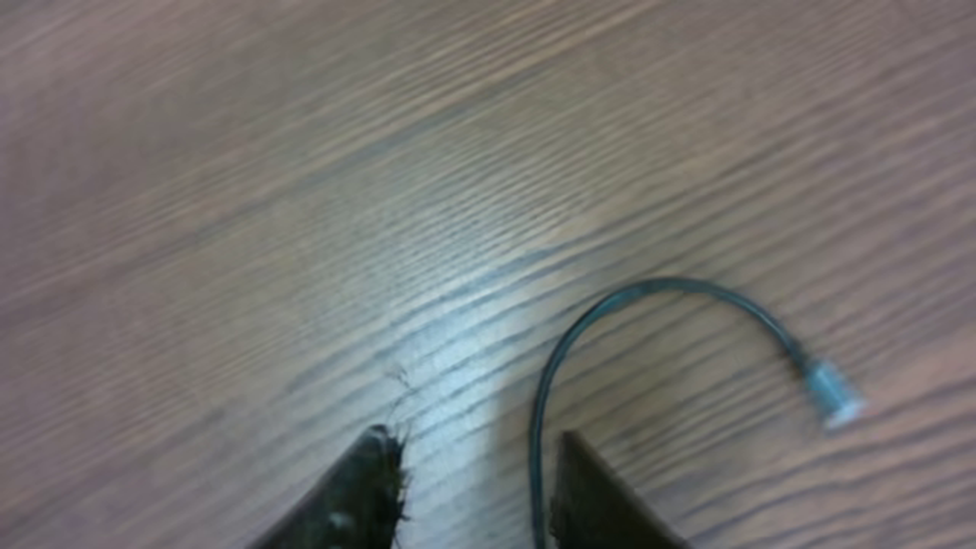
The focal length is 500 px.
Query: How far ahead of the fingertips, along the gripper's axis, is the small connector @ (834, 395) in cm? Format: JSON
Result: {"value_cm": 10.0}
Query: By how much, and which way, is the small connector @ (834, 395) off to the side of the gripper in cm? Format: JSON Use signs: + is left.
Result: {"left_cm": -15.1}
